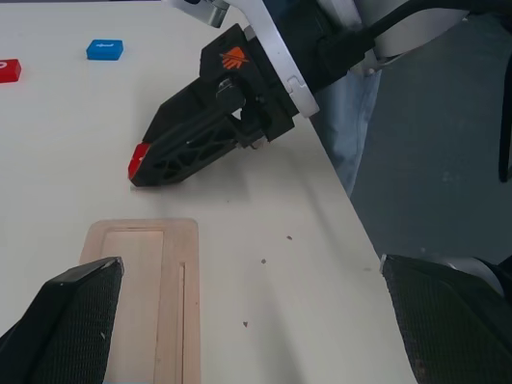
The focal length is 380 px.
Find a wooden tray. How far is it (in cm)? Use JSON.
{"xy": [155, 342], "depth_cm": 18.1}
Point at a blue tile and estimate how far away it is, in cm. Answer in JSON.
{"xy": [108, 50], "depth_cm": 41.0}
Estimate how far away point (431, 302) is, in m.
0.080
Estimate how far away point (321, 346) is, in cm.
18.3
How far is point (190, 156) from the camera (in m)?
0.235
